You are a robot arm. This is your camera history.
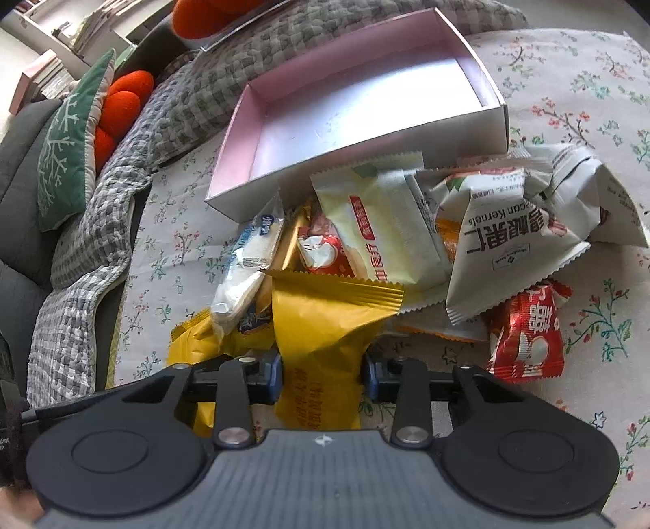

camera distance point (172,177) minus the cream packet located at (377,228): 0.259 meters
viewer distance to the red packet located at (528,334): 0.109 meters
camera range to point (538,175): 0.123 meters
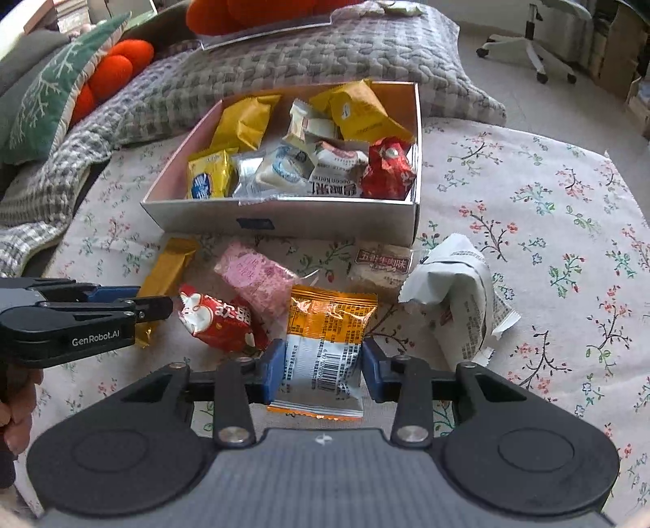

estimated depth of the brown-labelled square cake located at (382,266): 0.197 meters
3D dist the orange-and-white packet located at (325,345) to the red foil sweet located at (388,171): 0.127 meters
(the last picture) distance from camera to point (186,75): 0.365 meters
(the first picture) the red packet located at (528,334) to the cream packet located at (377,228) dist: 0.092 meters
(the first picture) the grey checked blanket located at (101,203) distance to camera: 0.398 meters
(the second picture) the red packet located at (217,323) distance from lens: 0.190 meters
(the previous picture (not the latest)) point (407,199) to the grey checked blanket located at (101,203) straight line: 0.488 meters
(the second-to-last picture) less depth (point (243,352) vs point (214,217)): Point (243,352)
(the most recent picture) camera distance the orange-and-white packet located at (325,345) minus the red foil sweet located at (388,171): -0.057 meters
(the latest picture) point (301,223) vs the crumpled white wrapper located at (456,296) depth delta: 0.069 meters
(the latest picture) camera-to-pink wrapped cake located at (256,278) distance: 0.205 meters
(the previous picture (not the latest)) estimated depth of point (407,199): 0.147 meters
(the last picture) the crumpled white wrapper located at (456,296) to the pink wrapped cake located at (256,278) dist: 0.129 meters
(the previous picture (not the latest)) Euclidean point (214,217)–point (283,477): 0.313 meters
